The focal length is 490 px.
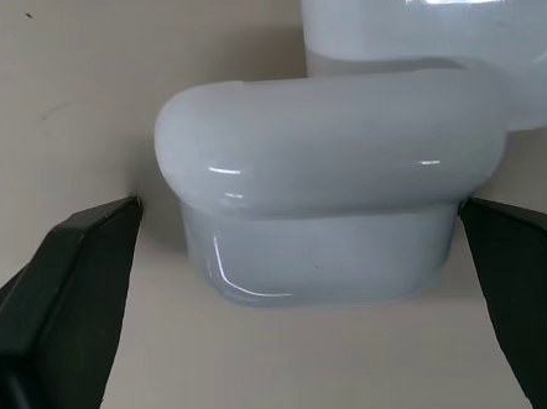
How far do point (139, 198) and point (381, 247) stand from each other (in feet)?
0.163

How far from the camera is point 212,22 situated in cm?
8.2

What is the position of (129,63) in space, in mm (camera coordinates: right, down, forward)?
(-26, -25, 85)

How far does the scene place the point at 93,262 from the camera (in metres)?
0.072

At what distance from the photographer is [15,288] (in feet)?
0.210

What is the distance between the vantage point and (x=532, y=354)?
0.256ft

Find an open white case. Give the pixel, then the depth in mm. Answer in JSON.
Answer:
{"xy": [328, 197], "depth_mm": 67}

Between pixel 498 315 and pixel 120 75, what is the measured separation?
0.079 metres

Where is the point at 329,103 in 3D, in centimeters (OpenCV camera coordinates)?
(0.8, -1.4, 6.7)

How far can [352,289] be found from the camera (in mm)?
92

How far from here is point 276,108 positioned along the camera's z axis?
0.068 meters

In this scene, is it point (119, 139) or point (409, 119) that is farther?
point (119, 139)

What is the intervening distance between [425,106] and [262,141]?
0.022 metres

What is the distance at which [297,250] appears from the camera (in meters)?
0.087

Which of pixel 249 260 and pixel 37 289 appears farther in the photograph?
pixel 249 260

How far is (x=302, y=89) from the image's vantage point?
0.229ft

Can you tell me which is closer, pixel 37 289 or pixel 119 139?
pixel 37 289
